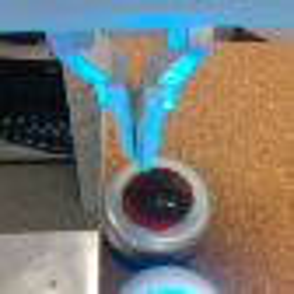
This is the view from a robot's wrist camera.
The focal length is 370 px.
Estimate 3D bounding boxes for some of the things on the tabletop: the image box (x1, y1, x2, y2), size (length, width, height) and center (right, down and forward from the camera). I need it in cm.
- silver round jar: [102, 158, 210, 262], [6.4, 6.4, 4.0], [0.4, 4.3, 23.5] cm

